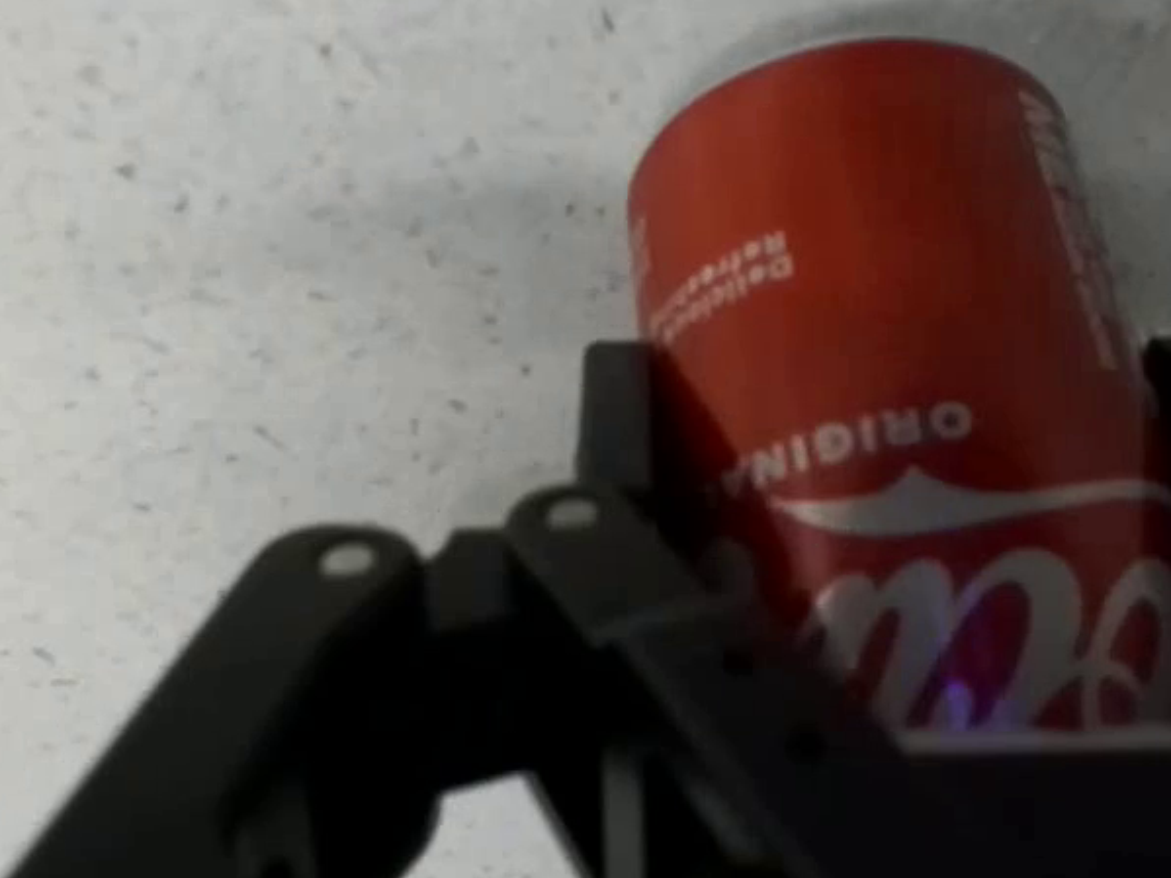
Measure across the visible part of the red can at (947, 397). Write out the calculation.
Physical span ≈ 4.7 cm
Edge pixels: (702, 475), (1127, 341)
Apparent span = √((1127 - 702)² + (475 - 341)²) = 446 px
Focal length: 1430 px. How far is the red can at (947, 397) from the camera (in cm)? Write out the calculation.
Distance = focal length × physical span / apparent span = 1430 × 4.7 / 446 = 15.1 cm
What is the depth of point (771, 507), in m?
0.141
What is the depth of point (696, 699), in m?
0.091
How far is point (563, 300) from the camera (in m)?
0.206
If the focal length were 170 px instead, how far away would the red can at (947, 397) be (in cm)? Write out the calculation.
Distance = focal length × physical span / apparent span = 170 × 4.7 / 446 = 1.8 cm
